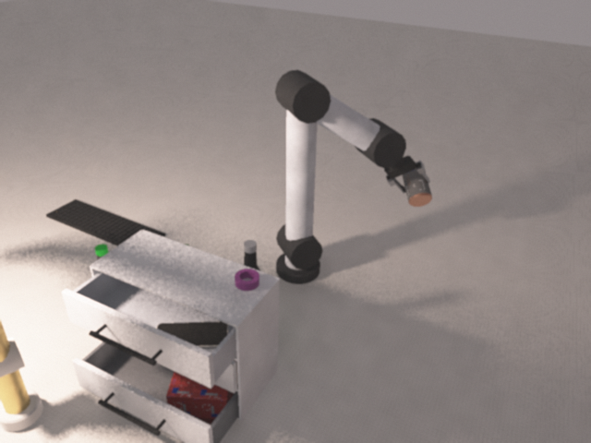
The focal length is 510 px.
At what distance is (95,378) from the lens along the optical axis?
3.656ft

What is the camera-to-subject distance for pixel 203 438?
39.90 inches

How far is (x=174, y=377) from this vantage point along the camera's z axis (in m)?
1.12

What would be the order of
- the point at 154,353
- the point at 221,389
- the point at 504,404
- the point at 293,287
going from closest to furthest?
1. the point at 154,353
2. the point at 221,389
3. the point at 504,404
4. the point at 293,287

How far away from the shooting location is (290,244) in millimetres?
1471

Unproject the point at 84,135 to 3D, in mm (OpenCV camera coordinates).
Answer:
(-1008, -413, 2415)

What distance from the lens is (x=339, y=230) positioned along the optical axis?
178.2cm

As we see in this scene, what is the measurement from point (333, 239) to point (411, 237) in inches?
10.74

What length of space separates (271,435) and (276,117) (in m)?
1.90

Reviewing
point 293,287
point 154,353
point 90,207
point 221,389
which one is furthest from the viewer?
point 90,207

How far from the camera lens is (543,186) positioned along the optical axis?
6.937 ft

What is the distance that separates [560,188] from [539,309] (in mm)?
855

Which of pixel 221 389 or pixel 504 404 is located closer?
pixel 221 389

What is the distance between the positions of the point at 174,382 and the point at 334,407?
36.5 cm

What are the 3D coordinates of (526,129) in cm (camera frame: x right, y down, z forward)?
(122.0, -48.5, 266.5)

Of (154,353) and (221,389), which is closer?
(154,353)

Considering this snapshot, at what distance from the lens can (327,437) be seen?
108.6cm

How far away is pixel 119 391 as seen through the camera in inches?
42.88

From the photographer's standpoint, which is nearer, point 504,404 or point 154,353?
point 154,353

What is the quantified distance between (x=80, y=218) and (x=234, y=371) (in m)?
1.02

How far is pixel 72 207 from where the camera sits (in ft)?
5.98

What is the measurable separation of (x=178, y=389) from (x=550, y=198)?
5.409 ft

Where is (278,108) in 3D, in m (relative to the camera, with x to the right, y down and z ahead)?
(-0.095, -0.631, 2.817)
